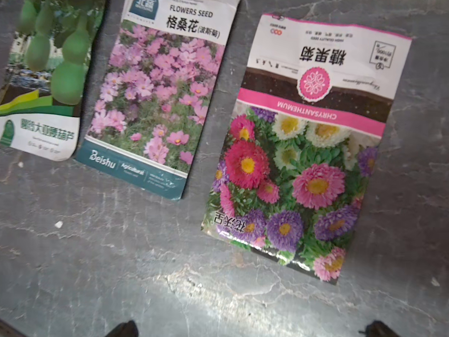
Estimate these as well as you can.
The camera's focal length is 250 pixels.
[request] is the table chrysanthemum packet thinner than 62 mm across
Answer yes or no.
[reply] no
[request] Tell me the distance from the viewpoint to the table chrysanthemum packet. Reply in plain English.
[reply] About 189 mm from the camera.
